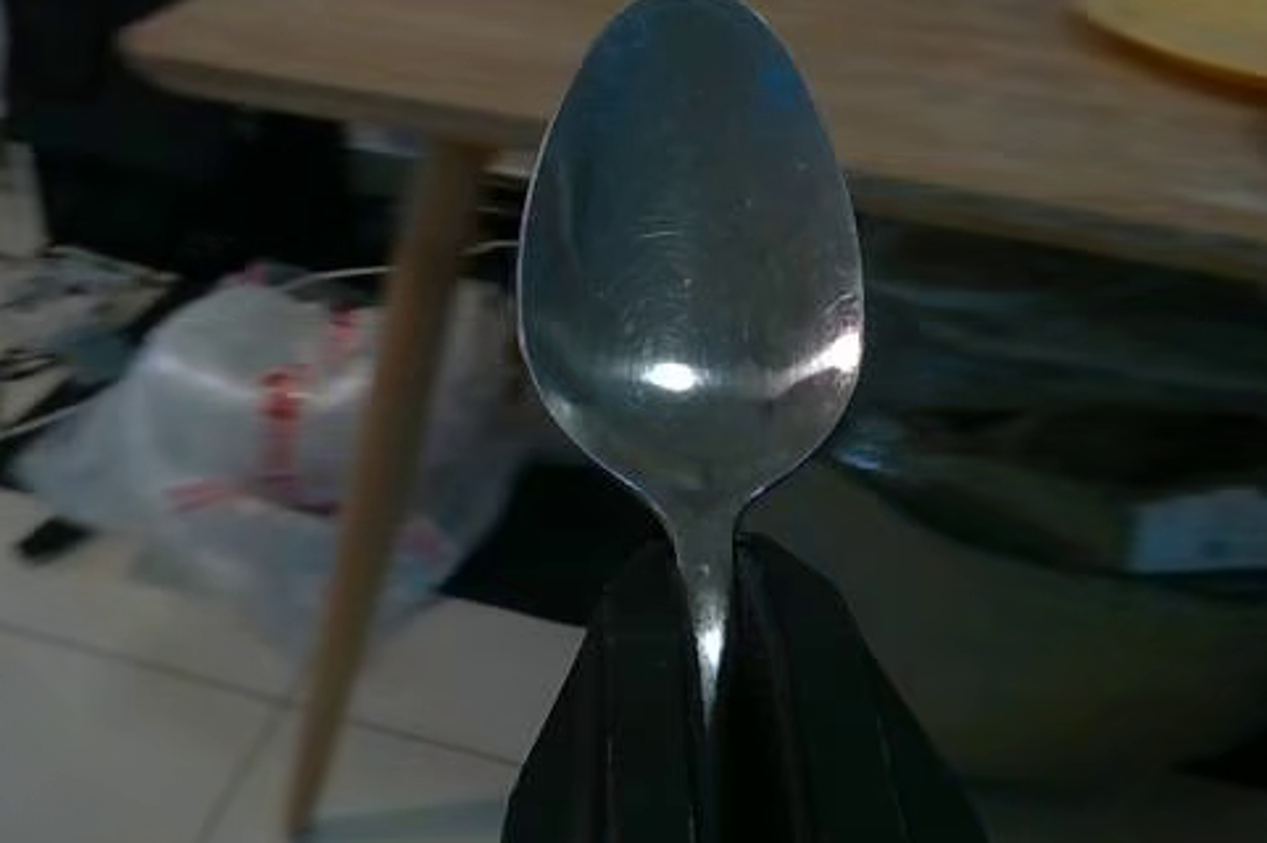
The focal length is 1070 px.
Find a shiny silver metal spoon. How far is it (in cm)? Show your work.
Position in the image: (691, 262)
Edges: (525, 356), (860, 356)
Size in the image = 860 - 525 = 335 px
Real size ≈ 3.7 cm
Depth = focal length × real size / size in the image = 1070 × 3.7 / 335 = 11.8 cm
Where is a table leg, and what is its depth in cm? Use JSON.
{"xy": [438, 217], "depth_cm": 61.0}
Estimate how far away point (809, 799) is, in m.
0.070
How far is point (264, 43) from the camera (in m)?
0.495
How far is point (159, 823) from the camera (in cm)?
88.3
